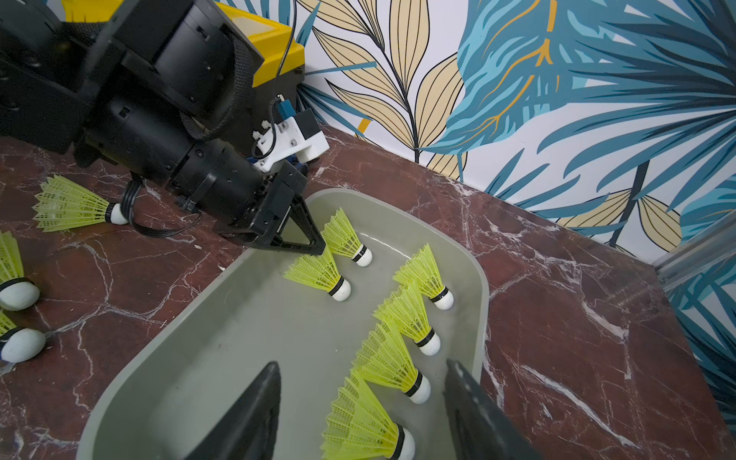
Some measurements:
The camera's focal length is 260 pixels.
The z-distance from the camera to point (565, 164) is 49.7 centimeters.
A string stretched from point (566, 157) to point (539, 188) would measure 7.0 centimeters.
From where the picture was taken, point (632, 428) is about 29.5 centimeters away.
